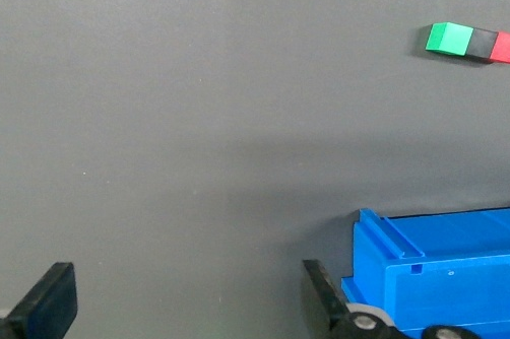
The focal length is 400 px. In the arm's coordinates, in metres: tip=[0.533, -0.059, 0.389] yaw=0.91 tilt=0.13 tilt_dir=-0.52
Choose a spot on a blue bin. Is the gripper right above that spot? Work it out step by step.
Blue bin: pixel (427, 259)
Where the gripper would land: (201, 124)
Offset right in the image ~ 0.258 m
Offset up in the image ~ -0.141 m
Image right, in the arm's axes = (cos(yaw), sin(yaw)) = (cos(0.91), sin(0.91)) = (0.614, 0.790)
Image up, in the arm's axes = (-sin(yaw), cos(yaw)) = (-0.790, 0.614)
Move = offset right * image right + offset up * image up = 0.258 * (0.614, 0.790) + (-0.141) * (-0.790, 0.614) = (0.270, 0.117) m
New position = tip + move = (0.533, -0.059) + (0.270, 0.117) = (0.803, 0.058) m
Length of the move = sqrt(0.270**2 + 0.117**2) = 0.294 m
Lined up (within 0.02 m)? 0.294 >= 0.02, so no
